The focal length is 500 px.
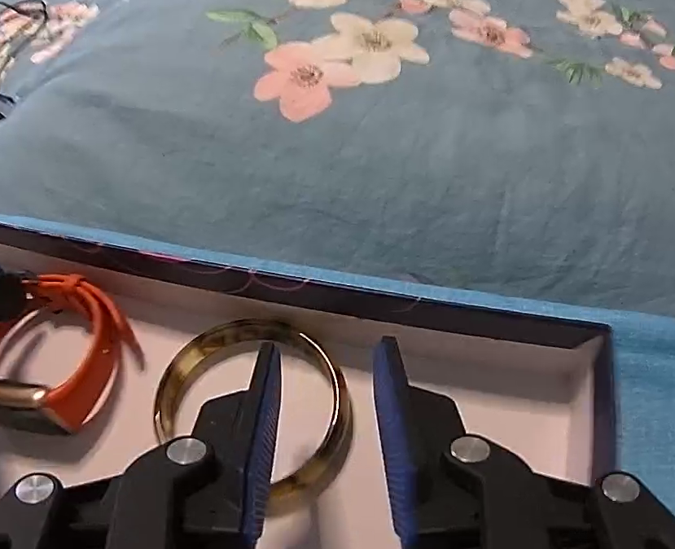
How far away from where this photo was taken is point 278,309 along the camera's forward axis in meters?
0.157

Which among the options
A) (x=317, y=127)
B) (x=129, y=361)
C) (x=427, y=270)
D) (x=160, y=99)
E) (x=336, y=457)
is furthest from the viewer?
(x=160, y=99)

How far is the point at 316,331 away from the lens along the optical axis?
15.9cm

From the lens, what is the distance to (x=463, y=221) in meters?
0.296

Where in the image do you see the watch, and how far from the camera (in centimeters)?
(54, 364), 16.9 centimeters

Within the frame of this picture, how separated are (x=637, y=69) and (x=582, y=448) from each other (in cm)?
42.6

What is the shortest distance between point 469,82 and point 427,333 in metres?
0.274

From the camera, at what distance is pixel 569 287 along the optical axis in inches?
10.79

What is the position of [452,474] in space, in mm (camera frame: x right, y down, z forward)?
(19, 33, 76)

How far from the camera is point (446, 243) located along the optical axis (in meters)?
0.296

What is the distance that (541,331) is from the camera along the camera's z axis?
135 millimetres

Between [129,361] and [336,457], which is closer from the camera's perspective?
[336,457]

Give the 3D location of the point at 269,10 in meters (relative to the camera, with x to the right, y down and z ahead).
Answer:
(-0.061, -0.236, 0.402)

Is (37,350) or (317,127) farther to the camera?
(317,127)

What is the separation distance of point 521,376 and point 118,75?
0.396m

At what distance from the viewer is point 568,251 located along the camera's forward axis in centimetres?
27.9

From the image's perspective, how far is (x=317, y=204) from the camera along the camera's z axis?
317 mm

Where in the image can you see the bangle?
(192, 372)

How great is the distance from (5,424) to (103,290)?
0.066 m
